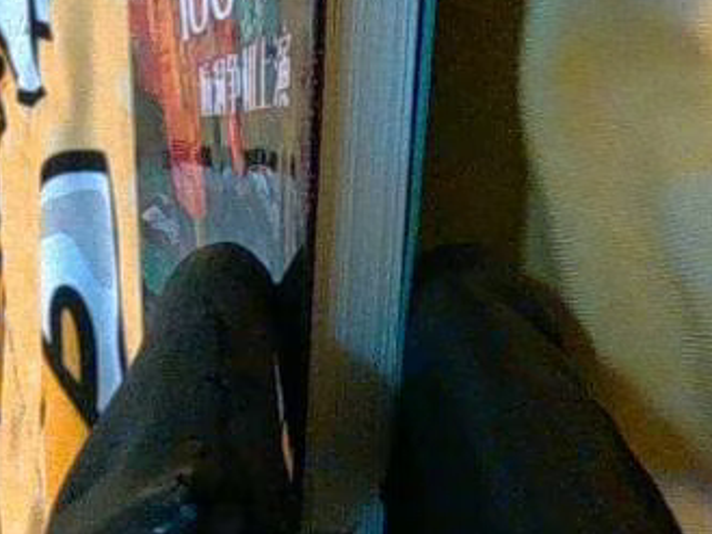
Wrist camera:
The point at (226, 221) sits 130 millimeters from the camera.
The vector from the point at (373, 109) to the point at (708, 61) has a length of 32 millimeters.
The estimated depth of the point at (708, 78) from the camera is 86 millimeters.
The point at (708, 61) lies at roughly 85 millimeters from the camera.
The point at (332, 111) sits 80 millimeters from the camera.
